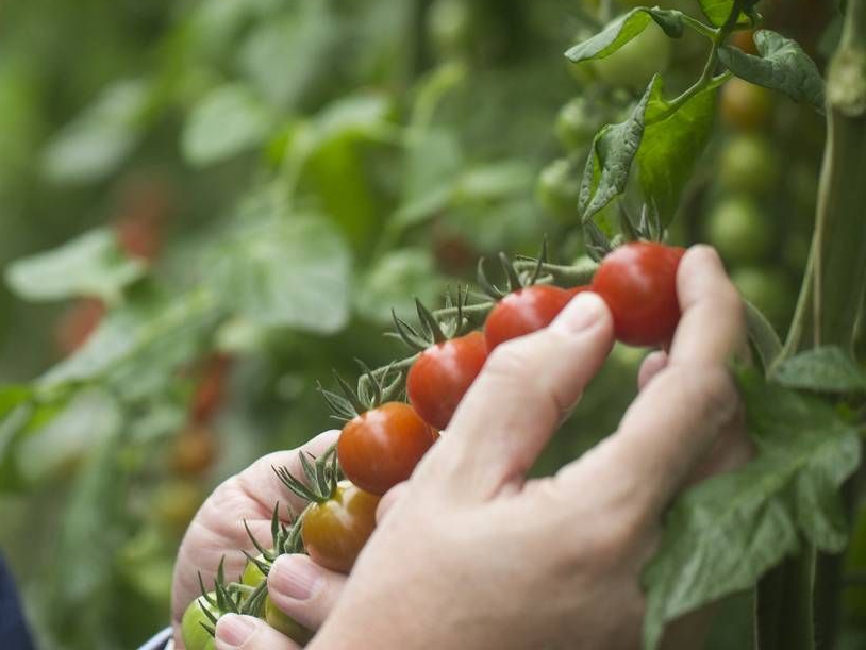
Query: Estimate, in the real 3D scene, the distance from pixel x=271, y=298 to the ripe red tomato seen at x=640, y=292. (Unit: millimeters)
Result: 389 millimeters
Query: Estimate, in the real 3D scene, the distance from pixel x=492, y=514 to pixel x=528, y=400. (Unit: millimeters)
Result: 31 millimeters
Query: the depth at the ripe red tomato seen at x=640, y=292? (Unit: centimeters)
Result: 51.9 centimeters
